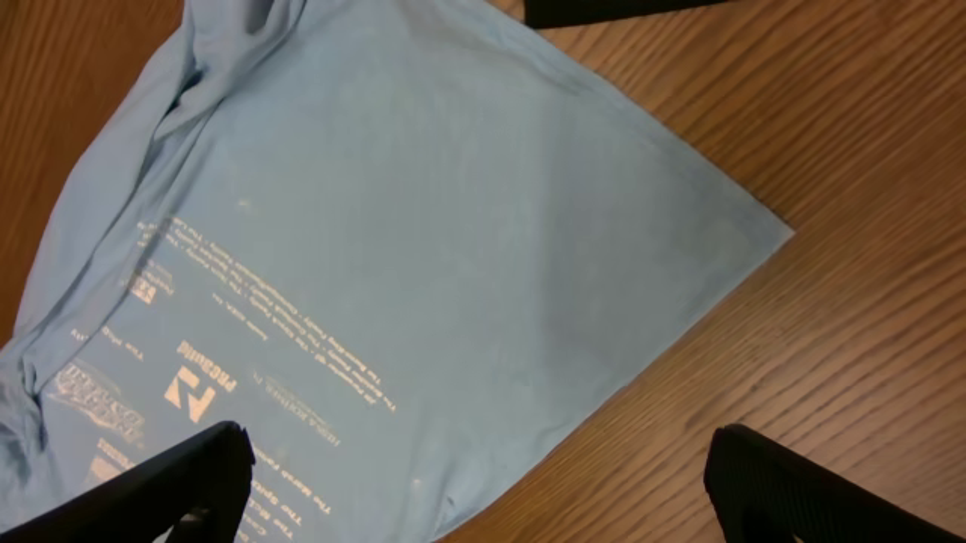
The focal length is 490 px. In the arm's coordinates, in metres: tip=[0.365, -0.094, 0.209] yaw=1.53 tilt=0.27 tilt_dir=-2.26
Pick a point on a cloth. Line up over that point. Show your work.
Cloth: at (390, 240)
Going straight down, the gripper lands at: (559, 235)
Gap right in the picture ≈ -0.113 m
Gap up in the picture ≈ -0.009 m
Picture right, in the arm's axes = (cos(yaw), sin(yaw)) = (cos(1.53), sin(1.53)) = (0.041, 0.999)
Picture up, in the arm's axes = (-sin(yaw), cos(yaw)) = (-0.999, 0.041)
Move = gap right × picture right + gap up × picture up = -0.113 × (0.041, 0.999) + (-0.009) × (-0.999, 0.041) = (0.004, -0.113) m
Goal = tip + move = (0.365, -0.094) + (0.004, -0.113) = (0.369, -0.207) m
Distance to move = √(0.004² + (-0.113)²) = 0.113 m
Lined up already (within 0.02 m)? 0.113 ≥ 0.02, so no
